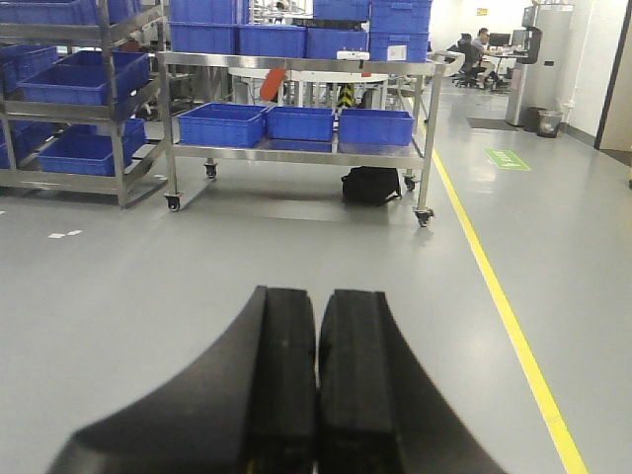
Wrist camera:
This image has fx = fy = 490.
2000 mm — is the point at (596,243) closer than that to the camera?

Nope.

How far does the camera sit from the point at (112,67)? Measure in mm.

2621 mm.

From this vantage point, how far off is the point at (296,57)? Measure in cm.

255.9 cm.

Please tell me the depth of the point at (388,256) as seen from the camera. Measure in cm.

232.8 cm.

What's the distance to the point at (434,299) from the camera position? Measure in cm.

198.6 cm.

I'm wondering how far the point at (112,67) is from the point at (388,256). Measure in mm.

1760 mm.

